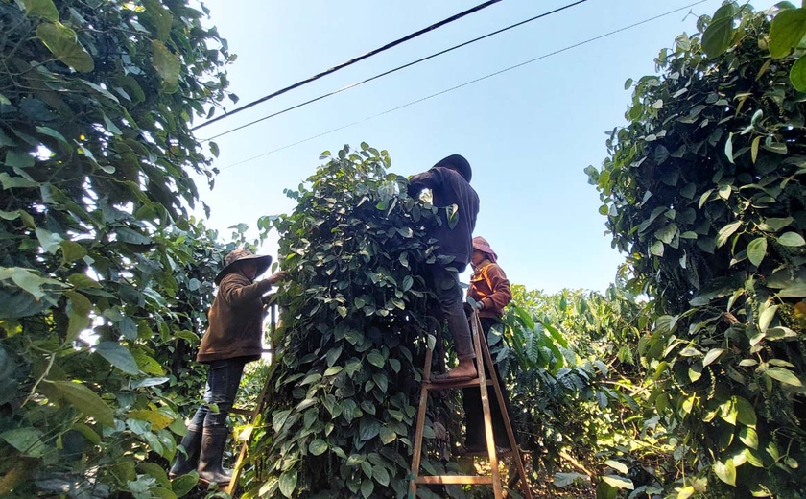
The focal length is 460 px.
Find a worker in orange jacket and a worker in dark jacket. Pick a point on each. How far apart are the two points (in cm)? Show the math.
Worker in orange jacket: at (489, 315), depth ~ 342.9 cm
Worker in dark jacket: at (225, 360), depth ~ 309.8 cm
Offset in the image plane ~ 186.7 cm
Depth offset = 342.9 - 309.8 = 33.1 cm
Total distance = sqrt(offset in the image plane**2 + depth offset**2) = sqrt(186.7**2 + 33.1**2) = 189.6 cm
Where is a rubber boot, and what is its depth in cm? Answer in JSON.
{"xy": [213, 457], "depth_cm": 287.5}
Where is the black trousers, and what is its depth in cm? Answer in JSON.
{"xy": [494, 408], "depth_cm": 313.0}
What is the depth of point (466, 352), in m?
2.806
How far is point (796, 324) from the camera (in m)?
1.962
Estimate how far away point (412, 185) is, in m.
3.079
